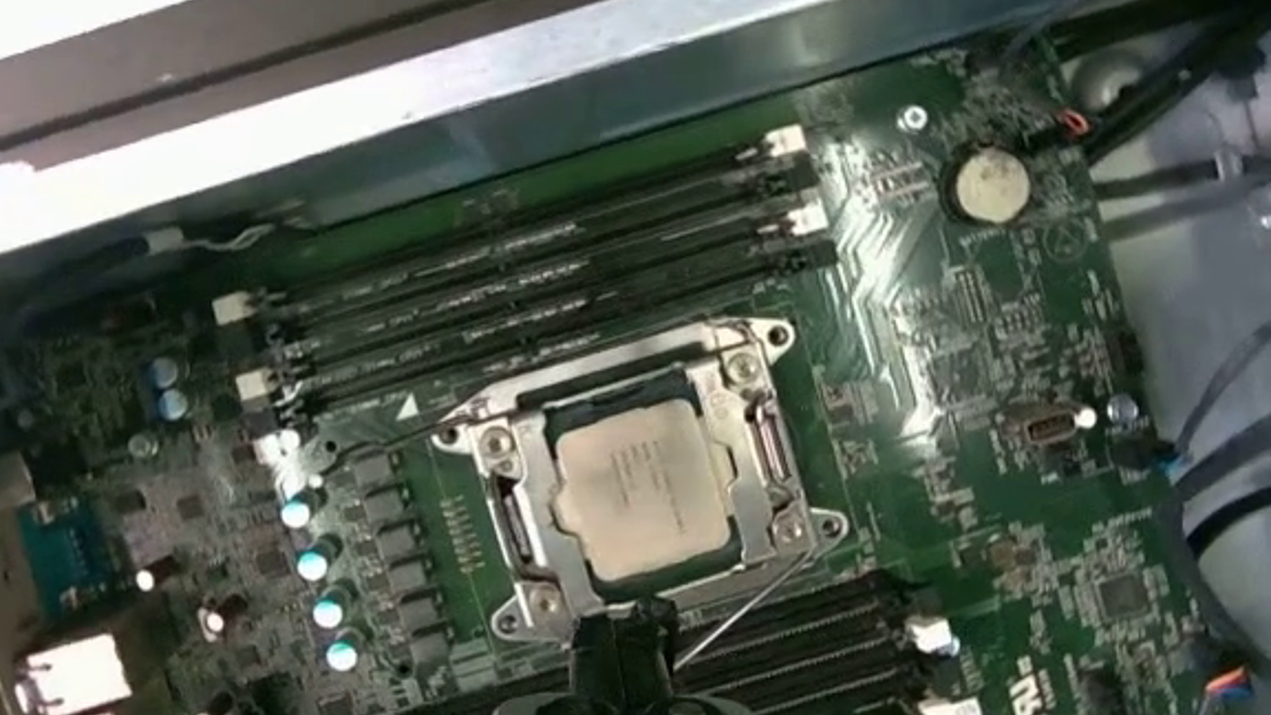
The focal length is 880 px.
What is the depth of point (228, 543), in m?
0.24
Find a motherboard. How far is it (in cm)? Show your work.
Pixel: (802, 334)
Opposite edges: (48, 621), (1145, 426)
Apparent span = sqrt((1145 - 48)^2 + (621 - 426)^2) = 1114 px
Physical span ≈ 30.8 cm
Distance = focal length * physical span / apparent span = 880 * 30.8 / 1114 = 24.3 cm
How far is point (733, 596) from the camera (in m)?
0.24
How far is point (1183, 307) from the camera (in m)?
0.26
